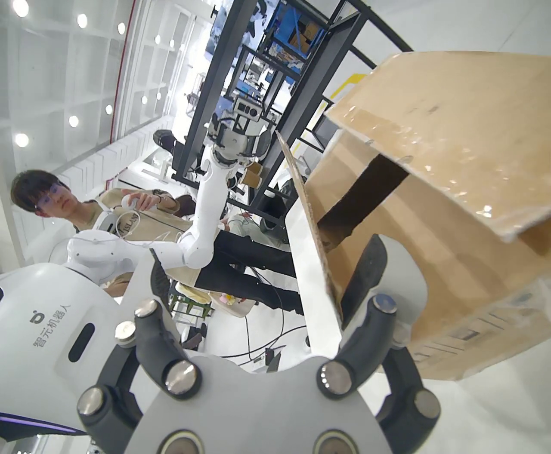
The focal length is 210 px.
please estimate depth for the spot at (208,166)
A rough figure will do.
About 0.57 m
For this image, determine the depth of the spot at (298,7). A rough figure will do.
About 0.76 m
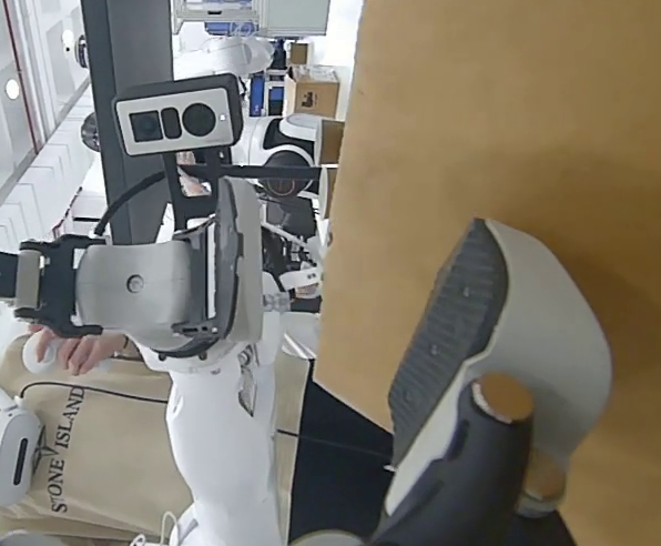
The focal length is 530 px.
please estimate depth for the spot at (507,437)
A rough figure will do.
About 0.08 m
For this image, determine the depth of the spot at (434,349). A rough figure will do.
About 0.10 m
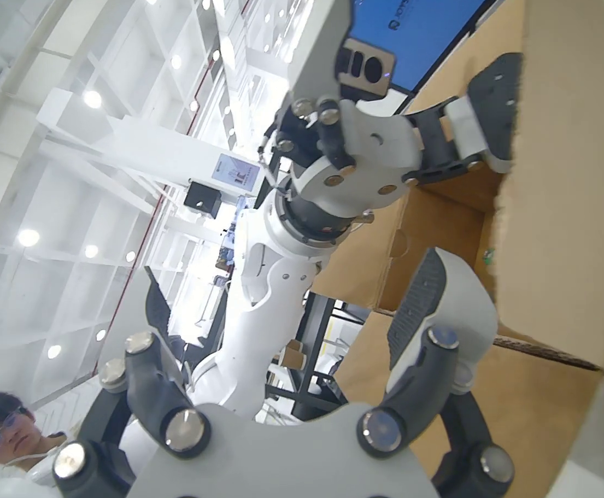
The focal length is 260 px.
please estimate depth for the spot at (469,124)
A rough figure will do.
About 0.14 m
For this image, determine the depth of the spot at (492,188). A rough figure will do.
About 0.39 m
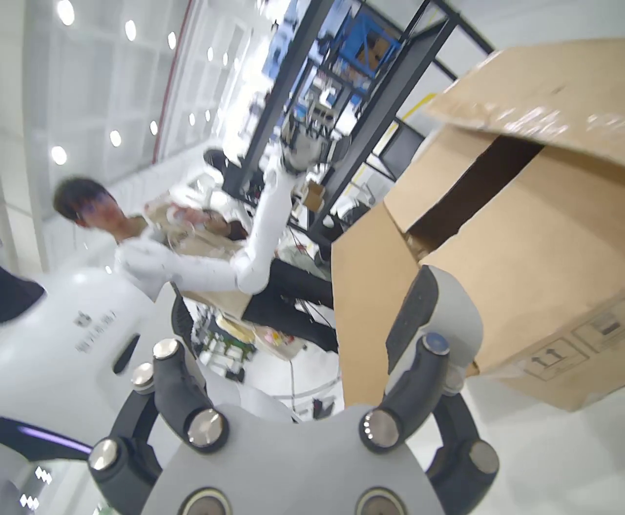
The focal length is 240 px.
please estimate depth for the spot at (77,292)
A rough figure will do.
About 0.35 m
For this image, determine the depth of the spot at (72,366). A rough figure will do.
About 0.30 m
